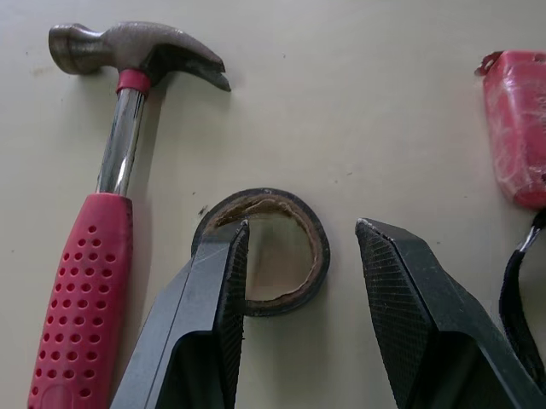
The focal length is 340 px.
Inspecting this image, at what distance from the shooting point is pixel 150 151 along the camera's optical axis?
130mm

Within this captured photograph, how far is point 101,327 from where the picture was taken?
9.8 centimetres

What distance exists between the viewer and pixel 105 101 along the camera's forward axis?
14.2cm

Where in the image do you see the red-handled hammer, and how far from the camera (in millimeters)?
[94, 256], 106 millimeters

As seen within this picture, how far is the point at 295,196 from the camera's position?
0.382 ft

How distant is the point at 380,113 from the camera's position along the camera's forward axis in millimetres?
131

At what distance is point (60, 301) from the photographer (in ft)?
0.327

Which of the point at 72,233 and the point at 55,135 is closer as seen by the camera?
the point at 72,233

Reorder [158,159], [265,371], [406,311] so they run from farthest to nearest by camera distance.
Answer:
[158,159], [265,371], [406,311]

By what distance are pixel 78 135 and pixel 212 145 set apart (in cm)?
5.6

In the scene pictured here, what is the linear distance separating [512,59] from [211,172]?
0.384ft

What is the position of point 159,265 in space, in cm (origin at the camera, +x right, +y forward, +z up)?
(-3.8, 11.4, -2.1)

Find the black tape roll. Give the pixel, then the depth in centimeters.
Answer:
(264, 251), 11.3 centimeters

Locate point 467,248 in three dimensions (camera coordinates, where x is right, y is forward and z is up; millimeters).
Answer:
(64, 109, -15)

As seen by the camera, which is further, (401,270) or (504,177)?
(504,177)

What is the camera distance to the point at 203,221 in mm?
117

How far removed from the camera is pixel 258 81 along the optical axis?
141 millimetres

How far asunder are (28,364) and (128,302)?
0.114 ft

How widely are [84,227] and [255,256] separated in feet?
0.183
